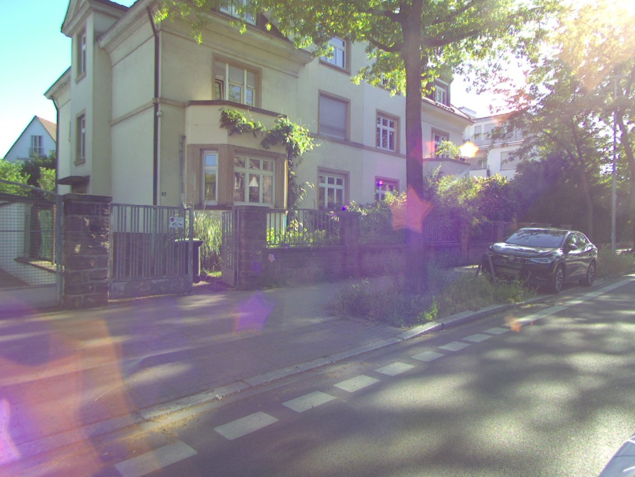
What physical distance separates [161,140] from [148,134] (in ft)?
2.81

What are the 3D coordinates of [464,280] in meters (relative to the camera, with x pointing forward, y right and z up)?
(9.34, 3.19, -0.87)

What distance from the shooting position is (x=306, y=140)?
15620mm

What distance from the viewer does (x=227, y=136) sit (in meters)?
13.2

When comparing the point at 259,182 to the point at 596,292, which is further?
the point at 259,182

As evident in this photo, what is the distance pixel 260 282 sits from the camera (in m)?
9.45

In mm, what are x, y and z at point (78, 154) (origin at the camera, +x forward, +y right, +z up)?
(16891, -9805, 3315)

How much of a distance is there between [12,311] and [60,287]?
2.97 feet

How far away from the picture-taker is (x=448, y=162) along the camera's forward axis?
23.2 metres

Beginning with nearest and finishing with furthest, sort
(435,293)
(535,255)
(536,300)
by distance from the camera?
(435,293), (536,300), (535,255)

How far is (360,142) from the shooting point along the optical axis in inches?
773

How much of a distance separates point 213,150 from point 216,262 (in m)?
3.69

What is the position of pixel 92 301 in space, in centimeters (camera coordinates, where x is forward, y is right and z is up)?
(690, -375, -100)

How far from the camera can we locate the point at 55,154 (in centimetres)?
2139

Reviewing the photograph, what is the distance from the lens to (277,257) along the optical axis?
982 cm

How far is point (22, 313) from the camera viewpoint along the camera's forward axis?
633cm

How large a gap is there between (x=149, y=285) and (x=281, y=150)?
8123 millimetres

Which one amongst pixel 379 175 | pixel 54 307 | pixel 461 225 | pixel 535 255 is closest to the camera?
pixel 54 307

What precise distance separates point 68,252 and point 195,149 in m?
7.01

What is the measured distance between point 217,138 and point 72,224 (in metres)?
7.05

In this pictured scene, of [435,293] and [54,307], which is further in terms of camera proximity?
[435,293]

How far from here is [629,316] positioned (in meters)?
7.93

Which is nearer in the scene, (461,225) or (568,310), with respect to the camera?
(568,310)
